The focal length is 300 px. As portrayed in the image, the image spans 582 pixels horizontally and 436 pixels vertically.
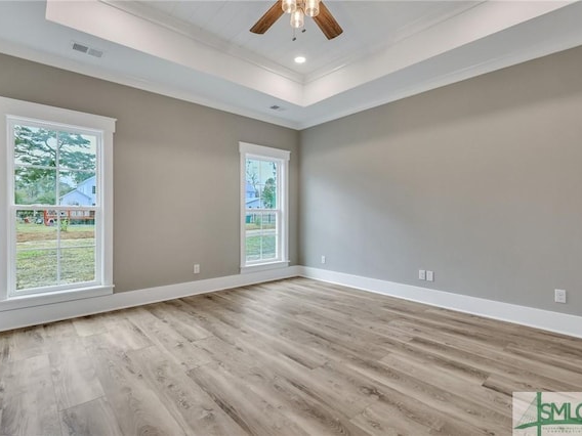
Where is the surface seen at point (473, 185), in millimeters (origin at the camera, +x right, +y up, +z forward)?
(2137, 377, 3509)

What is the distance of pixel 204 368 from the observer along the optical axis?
2250 mm

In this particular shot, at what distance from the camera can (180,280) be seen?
4.18 meters

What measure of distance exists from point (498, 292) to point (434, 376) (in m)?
1.76

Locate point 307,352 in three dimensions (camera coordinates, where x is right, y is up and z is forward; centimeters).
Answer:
(14, -114, 253)

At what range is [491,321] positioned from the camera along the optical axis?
3224 millimetres

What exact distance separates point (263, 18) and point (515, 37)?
2.39 meters

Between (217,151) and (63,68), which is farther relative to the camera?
(217,151)

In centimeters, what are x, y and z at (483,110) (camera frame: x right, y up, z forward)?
(220, 123, 343)

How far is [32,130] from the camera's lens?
318 centimetres

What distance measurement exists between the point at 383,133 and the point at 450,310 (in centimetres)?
253

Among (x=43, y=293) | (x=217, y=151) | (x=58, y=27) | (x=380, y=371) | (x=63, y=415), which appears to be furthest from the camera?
(x=217, y=151)

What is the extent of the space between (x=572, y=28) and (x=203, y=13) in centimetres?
348

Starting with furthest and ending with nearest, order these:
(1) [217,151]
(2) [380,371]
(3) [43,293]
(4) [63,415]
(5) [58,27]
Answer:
(1) [217,151] > (3) [43,293] > (5) [58,27] > (2) [380,371] > (4) [63,415]

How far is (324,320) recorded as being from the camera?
10.8ft

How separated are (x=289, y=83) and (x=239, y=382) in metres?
3.91

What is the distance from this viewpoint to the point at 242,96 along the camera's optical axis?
4.27m

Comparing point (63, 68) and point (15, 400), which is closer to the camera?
point (15, 400)

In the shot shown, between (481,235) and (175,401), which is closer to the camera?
(175,401)

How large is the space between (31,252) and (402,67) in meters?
4.55

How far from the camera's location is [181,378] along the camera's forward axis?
6.96ft

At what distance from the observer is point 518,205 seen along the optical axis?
3192mm

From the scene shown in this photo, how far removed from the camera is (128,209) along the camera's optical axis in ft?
12.3
